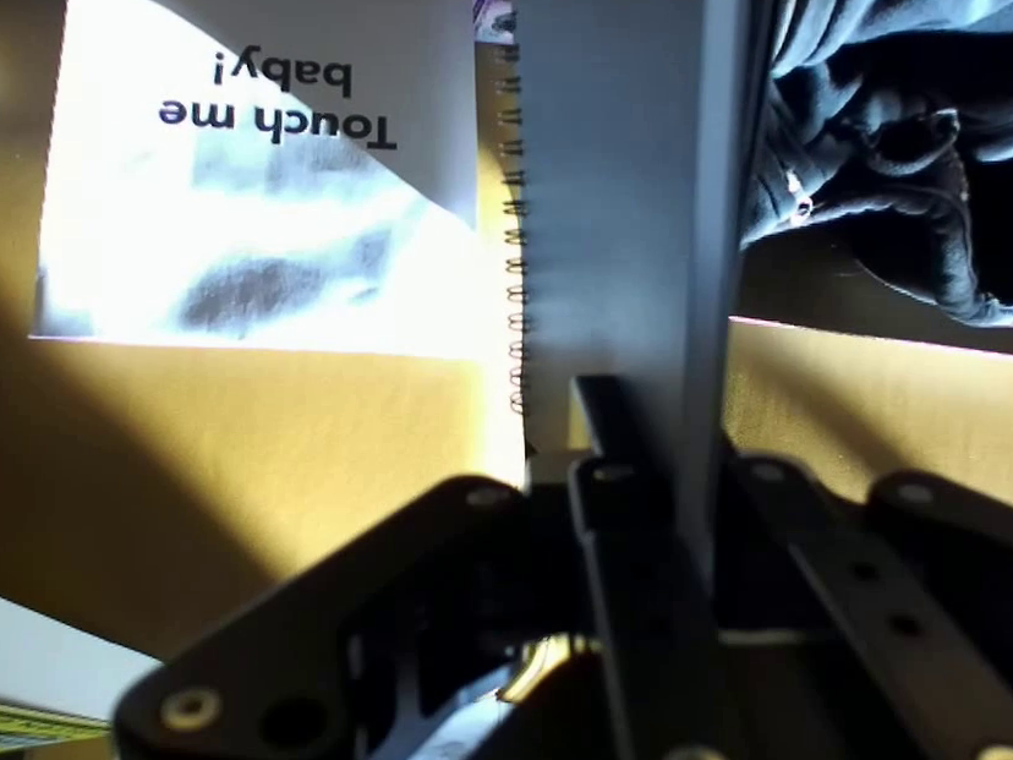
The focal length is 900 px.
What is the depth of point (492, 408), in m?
0.517
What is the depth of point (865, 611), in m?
0.091
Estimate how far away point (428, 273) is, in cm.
49.1
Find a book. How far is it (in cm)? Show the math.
Position in the image: (263, 179)
Edge pixels: (54, 115), (474, 134)
Span in the image = √((474 − 54)² + (134 − 115)²) = 420 px
Actual span ≈ 22.5 cm
Depth = focal length × actual span ÷ span in the image = 900 × 22.5 ÷ 420 = 48.2 cm
